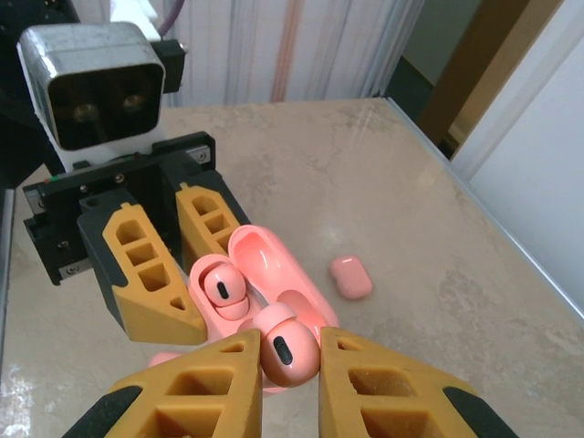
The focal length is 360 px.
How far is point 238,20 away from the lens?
0.655 metres

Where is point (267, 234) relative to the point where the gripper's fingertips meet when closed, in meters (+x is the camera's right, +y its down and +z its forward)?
(-0.009, -0.027, 0.050)

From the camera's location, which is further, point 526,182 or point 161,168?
point 526,182

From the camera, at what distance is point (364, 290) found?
0.464m

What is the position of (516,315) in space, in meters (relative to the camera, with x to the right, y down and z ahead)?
(0.322, 0.140, 0.506)

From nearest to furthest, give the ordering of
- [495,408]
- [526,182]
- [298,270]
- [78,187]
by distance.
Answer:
1. [298,270]
2. [78,187]
3. [495,408]
4. [526,182]

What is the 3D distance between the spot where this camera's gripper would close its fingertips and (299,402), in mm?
327

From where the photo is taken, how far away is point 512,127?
2.198ft

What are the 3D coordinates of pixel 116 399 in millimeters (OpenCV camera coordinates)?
(-29, 31, 60)

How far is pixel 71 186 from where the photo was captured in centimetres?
16.1

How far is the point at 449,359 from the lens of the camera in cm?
44.2

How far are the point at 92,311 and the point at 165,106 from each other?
1.536ft

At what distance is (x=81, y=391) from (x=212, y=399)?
1.212ft

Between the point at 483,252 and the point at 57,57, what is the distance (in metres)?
0.611

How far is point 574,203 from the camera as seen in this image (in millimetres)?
593

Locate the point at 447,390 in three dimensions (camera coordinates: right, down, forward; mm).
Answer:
(28, 30, 62)

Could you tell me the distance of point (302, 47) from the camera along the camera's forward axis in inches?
29.27

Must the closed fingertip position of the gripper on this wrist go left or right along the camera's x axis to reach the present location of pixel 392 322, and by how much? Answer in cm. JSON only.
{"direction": "right", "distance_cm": 13.2}

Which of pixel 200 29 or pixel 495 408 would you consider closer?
pixel 495 408

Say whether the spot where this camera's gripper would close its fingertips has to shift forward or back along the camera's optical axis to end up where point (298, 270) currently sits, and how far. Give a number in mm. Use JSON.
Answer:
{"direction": "forward", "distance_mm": 43}

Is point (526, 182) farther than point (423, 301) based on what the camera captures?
Yes

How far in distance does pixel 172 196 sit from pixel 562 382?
1.754 feet

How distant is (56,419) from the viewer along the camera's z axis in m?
0.328

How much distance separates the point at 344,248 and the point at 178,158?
1.212ft

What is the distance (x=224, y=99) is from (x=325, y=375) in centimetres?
76.6

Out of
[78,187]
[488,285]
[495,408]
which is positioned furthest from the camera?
[488,285]

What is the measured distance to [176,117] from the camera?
2.129ft
